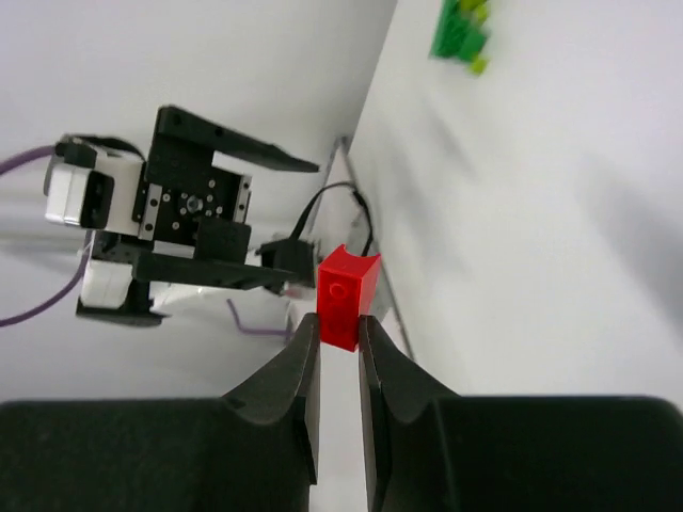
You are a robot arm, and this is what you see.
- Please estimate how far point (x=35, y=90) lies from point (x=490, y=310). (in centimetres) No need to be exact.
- 82 centimetres
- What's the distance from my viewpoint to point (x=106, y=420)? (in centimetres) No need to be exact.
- 3 centimetres
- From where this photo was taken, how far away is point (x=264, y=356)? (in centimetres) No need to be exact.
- 150 centimetres
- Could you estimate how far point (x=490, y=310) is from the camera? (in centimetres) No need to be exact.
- 39 centimetres
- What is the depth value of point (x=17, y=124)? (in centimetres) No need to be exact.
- 75 centimetres
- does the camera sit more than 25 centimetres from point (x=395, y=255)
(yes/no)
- yes
